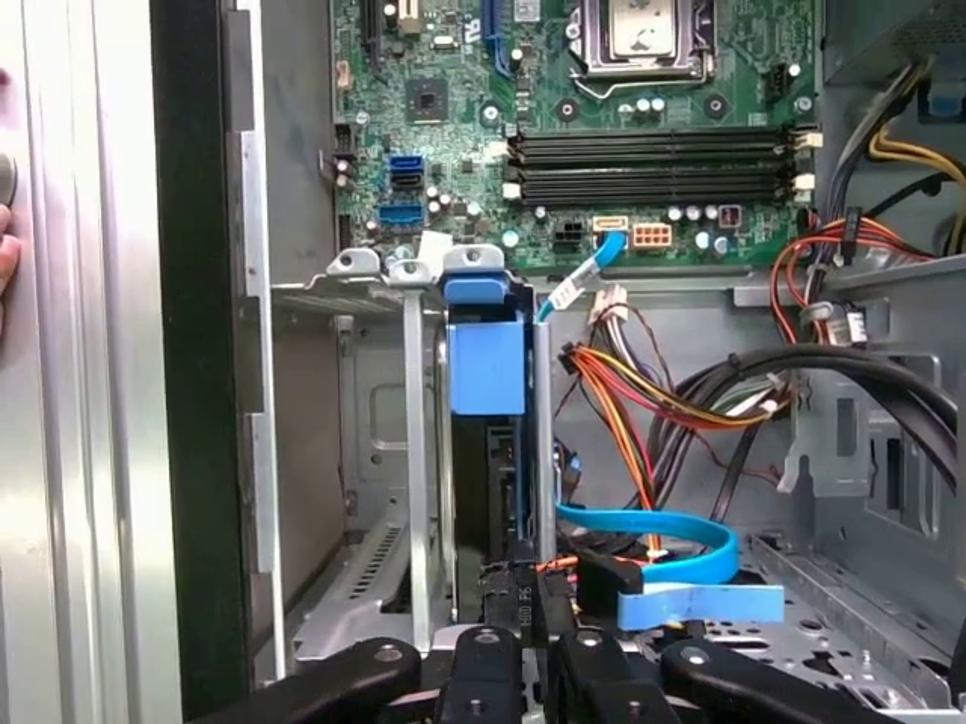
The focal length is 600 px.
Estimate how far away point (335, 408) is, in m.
0.317
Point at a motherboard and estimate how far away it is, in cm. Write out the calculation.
Pixel: (532, 127)
Opposite edges: (337, 137), (820, 137)
Size in the image = 820 − 337 = 483 px
Real size ≈ 23.9 cm
Depth = focal length × real size / size in the image = 600 × 23.9 / 483 = 29.7 cm
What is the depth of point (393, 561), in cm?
26.3
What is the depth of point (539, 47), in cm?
30.6
